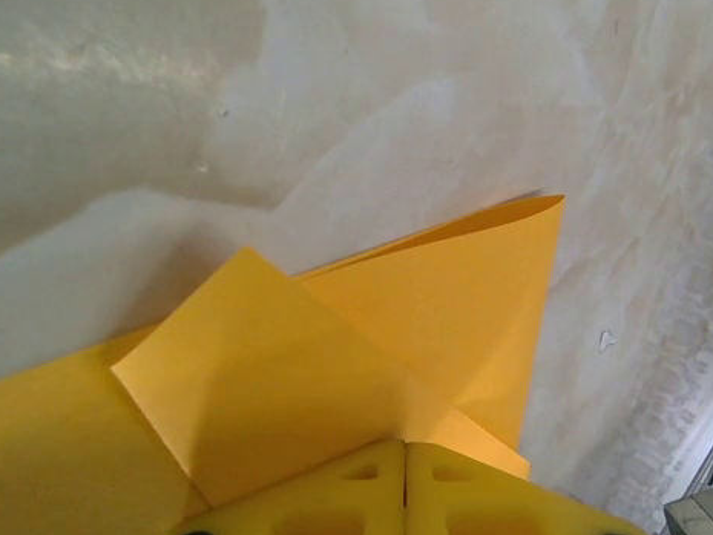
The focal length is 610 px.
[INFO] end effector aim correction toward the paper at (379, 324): Left by 0.4 centimetres, then up by 2.6 centimetres.
